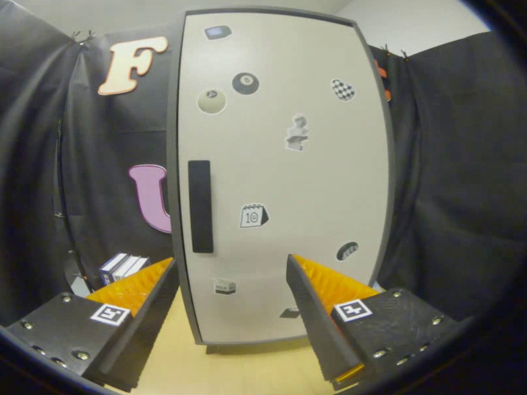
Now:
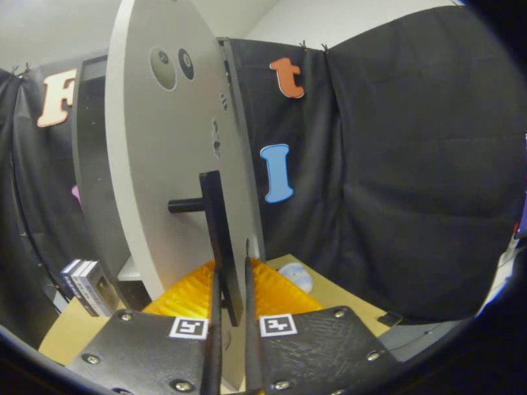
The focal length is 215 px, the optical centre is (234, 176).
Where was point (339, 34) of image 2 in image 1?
[417, 43]
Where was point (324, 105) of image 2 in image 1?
[407, 113]
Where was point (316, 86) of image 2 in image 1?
[400, 93]
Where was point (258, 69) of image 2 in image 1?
hidden
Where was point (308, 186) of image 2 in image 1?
hidden
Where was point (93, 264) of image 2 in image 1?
[142, 261]
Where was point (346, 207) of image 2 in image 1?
[414, 223]
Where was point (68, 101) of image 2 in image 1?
[139, 70]
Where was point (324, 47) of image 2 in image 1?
[404, 54]
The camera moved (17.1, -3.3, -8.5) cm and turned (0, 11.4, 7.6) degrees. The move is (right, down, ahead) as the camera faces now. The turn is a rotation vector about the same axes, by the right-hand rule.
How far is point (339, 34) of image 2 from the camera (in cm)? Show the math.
Match in image 1: (417, 43)
Lens distortion: too large to triangulate
Depth by eye: about 92.9 cm
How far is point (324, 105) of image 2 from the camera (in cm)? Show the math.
Match in image 1: (407, 113)
Lens distortion: too large to triangulate
Depth by eye: about 100.4 cm
